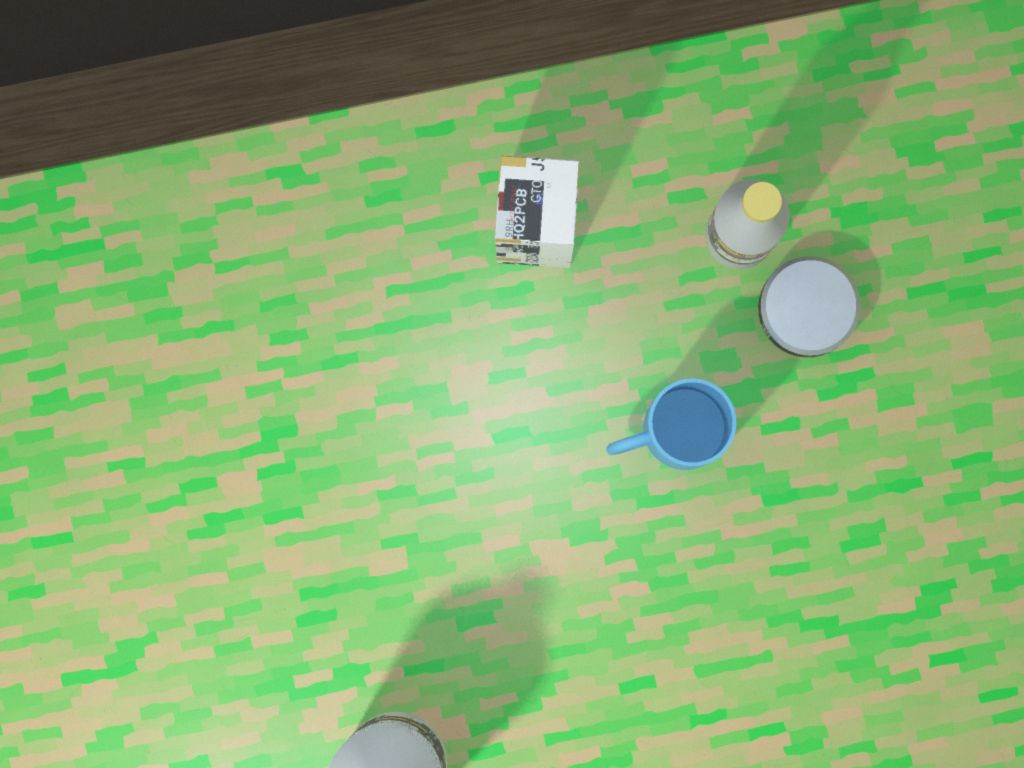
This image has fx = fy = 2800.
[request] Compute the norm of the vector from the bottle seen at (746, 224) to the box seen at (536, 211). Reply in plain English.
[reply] Just about 0.6 feet.
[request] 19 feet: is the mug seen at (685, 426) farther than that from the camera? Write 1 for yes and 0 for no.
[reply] 0
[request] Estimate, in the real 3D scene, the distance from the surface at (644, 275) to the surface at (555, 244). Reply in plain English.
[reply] Looks like 0.6 feet.
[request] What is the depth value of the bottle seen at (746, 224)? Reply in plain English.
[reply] Looks like 7.4 feet.
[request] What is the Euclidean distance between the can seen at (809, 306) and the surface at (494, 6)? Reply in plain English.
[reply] About 3.6 feet apart.
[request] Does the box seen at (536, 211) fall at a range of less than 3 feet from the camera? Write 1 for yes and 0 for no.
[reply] 0
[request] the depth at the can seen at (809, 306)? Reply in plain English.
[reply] Roughly 7.8 feet from the viewpoint.
